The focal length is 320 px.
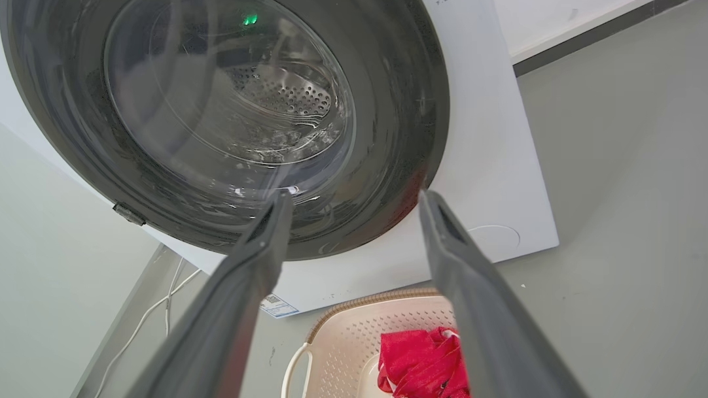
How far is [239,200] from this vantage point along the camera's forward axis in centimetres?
49.7

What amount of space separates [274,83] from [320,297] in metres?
0.462

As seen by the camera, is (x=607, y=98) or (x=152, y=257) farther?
(x=152, y=257)

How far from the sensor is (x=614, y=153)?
0.627 meters

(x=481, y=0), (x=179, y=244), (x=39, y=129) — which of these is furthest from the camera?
(x=179, y=244)

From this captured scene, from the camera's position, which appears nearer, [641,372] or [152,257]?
[641,372]

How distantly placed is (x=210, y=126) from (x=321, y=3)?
0.268 meters

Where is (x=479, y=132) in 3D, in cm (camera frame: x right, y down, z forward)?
(15.3, -8.2, 39.5)

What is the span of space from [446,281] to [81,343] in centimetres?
143.4

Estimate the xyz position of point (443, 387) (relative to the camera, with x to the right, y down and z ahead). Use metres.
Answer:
(0.128, 0.273, 0.479)

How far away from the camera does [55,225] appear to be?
3.461 feet

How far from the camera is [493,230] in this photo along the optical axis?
52.9cm

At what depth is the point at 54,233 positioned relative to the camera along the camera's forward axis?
1049 mm

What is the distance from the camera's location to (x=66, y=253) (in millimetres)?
1067

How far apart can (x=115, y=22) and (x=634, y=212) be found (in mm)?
788

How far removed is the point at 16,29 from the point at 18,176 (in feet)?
3.365

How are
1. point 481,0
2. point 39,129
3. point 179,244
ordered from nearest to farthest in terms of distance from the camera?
point 481,0 → point 39,129 → point 179,244

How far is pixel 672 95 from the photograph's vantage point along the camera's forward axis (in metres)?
0.634

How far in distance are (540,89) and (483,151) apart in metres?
0.602

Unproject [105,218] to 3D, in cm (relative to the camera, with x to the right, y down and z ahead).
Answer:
(-93.9, 7.4, 118.9)

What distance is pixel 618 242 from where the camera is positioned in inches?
20.83

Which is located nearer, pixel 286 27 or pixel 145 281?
pixel 286 27

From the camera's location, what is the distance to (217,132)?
466mm
